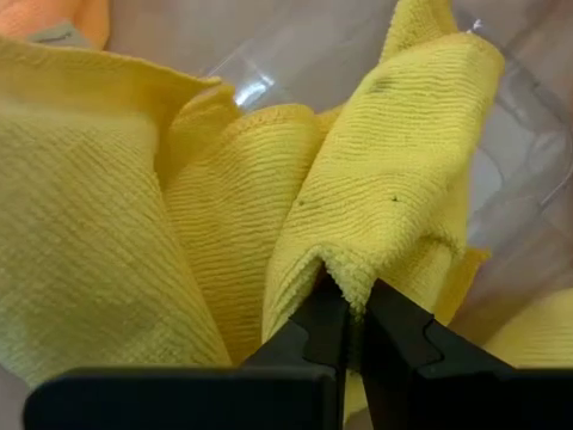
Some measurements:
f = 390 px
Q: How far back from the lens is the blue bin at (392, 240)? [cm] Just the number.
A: Can't see any blue bin
Q: How far away does the yellow towel at (383, 191) sit from the point where this was shot? [cm] Just the number.
A: 10.1
Q: Tell me which of the surface at (85, 317) and the surface at (498, 338) sits nearer to the lens.
A: surface at (85, 317)
